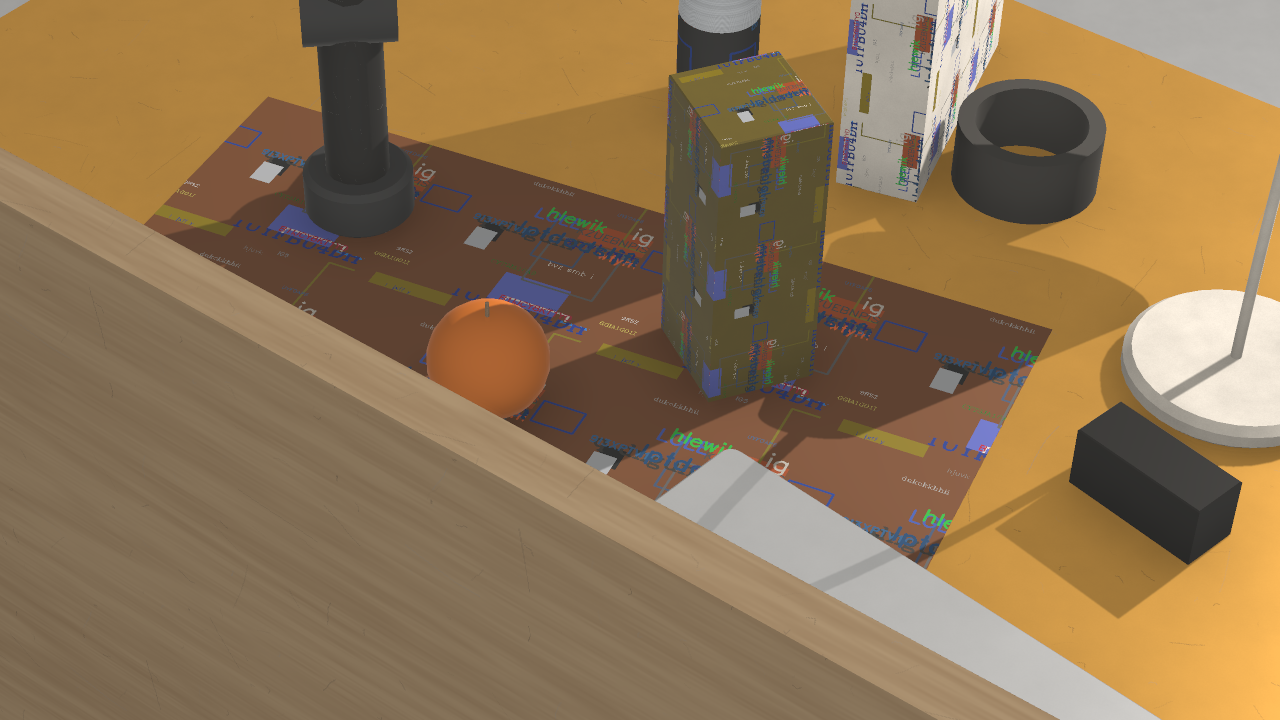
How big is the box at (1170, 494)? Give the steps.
True size: about 10.4 cm
Endpoints: (1078, 432), (1229, 533)
Size in the image = sqrt((1229 - 1078)^2 + (533 - 432)^2) = 182 px
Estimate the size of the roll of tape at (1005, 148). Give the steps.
True size: about 9.6 cm
Endpoints: (955, 141), (1100, 162)
Size in the image = sqrt((1100 - 955)^2 + (162 - 141)^2) = 147 px
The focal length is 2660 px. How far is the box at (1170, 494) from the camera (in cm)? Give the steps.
Depth = focal length * true size / size in the image = 2660 * 10.4 / 182 = 152.0 cm
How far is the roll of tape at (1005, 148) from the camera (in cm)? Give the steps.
Depth = focal length * true size / size in the image = 2660 * 9.6 / 147 = 173.7 cm
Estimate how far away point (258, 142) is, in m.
1.812
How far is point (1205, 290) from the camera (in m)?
1.685
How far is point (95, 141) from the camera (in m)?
1.810
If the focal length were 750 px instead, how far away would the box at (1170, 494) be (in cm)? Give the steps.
Depth = focal length * true size / size in the image = 750 * 10.4 / 182 = 42.9 cm
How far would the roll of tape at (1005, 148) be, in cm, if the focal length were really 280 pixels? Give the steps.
Depth = focal length * true size / size in the image = 280 * 9.6 / 147 = 18.3 cm
